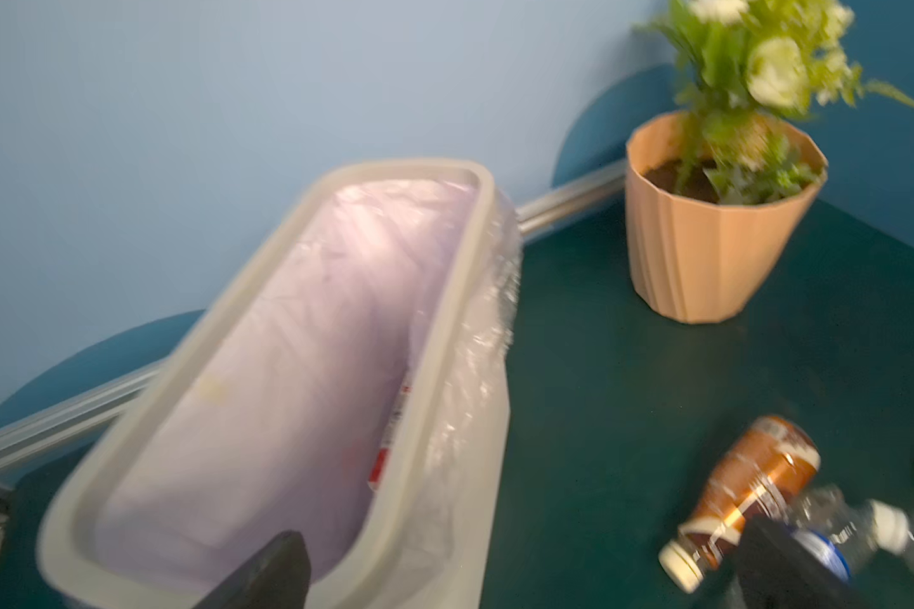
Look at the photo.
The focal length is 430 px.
(1) Which side of the brown bottle is the white bin near 370,303 on in the image, left or right?
Solution: left
(2) In this photo, would you say the brown bottle is down or up from the white bin near 370,303?
Solution: down
(3) Would the gripper fingertips overshoot the brown bottle given a forward move of 100 mm?
Solution: no
